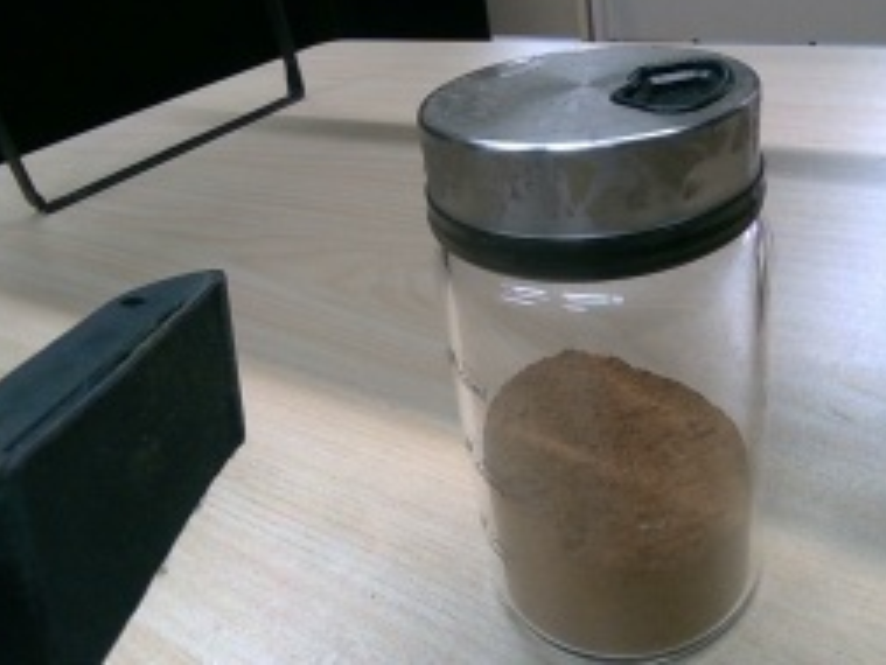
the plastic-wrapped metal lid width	50 millimeters
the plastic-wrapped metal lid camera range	102 millimeters
